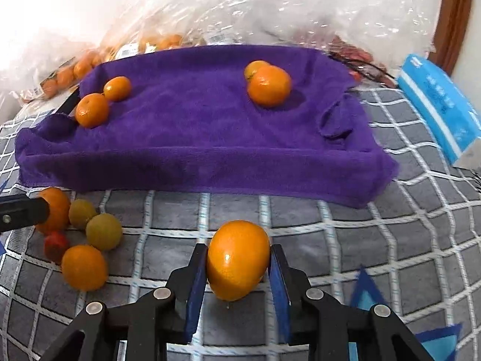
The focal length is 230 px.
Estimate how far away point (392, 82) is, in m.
0.263
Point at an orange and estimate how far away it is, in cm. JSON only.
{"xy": [237, 259], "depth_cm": 9.9}
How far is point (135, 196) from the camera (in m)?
0.164
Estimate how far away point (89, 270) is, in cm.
11.3
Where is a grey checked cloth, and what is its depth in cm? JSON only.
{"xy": [419, 237], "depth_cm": 12.6}
